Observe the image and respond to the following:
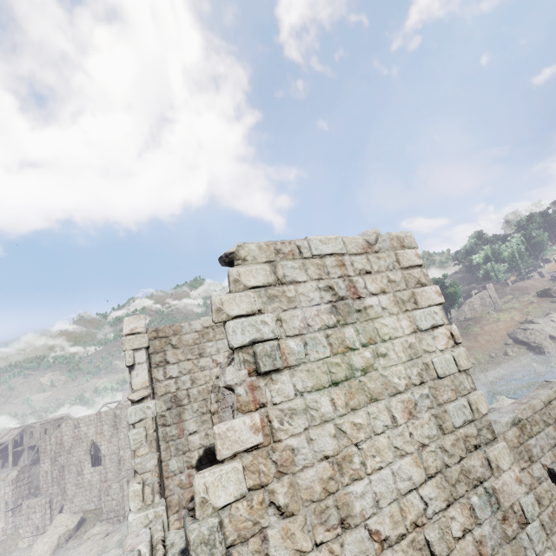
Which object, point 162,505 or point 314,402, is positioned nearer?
point 314,402

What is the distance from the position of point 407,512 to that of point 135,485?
14.4 ft

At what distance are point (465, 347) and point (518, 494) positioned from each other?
43.1 m

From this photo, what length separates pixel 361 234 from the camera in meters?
5.54

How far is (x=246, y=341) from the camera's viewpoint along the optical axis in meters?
3.84

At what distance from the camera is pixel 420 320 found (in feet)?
17.0

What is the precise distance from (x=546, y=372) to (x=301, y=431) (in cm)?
4221

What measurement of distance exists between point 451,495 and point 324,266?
4.02 m

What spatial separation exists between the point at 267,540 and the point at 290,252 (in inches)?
150

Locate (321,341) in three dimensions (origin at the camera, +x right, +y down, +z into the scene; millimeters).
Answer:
(673, 999, 4352)

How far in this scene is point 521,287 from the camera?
5847cm

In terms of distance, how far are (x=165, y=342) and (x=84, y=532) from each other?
1311 inches

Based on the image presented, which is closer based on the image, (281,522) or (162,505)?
(281,522)

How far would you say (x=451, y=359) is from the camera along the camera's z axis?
16.9 ft

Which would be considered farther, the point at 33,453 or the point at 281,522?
the point at 33,453

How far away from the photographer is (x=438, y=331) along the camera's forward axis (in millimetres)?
5355

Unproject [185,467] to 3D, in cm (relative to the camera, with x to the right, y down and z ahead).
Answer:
(-256, 525, 770)

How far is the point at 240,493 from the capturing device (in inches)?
126

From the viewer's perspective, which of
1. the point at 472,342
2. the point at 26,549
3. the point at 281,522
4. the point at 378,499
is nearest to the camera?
the point at 281,522

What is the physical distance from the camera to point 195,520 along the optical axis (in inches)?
120

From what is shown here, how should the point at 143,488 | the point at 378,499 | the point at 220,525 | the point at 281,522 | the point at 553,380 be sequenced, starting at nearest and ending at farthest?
the point at 220,525
the point at 281,522
the point at 378,499
the point at 143,488
the point at 553,380

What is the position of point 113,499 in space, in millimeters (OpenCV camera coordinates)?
(-16461, 22107, 27797)

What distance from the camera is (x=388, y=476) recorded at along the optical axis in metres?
3.98
